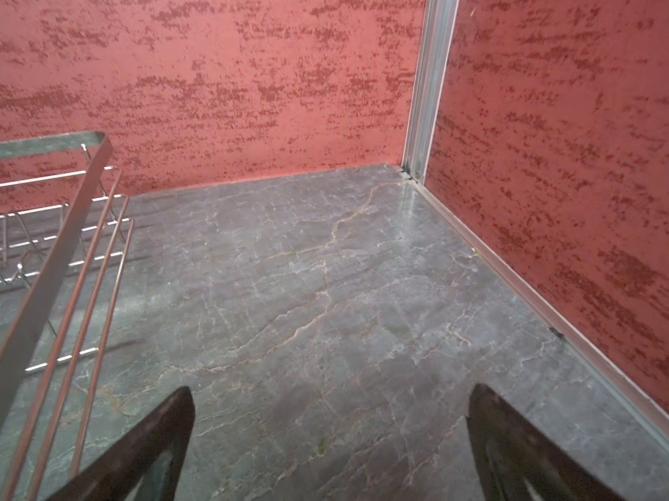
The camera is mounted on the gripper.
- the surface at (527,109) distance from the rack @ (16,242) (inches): 23.9
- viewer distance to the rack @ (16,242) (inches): 12.8
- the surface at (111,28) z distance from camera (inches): 12.5
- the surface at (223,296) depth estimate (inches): 10.5
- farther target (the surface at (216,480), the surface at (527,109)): surface at (527,109)
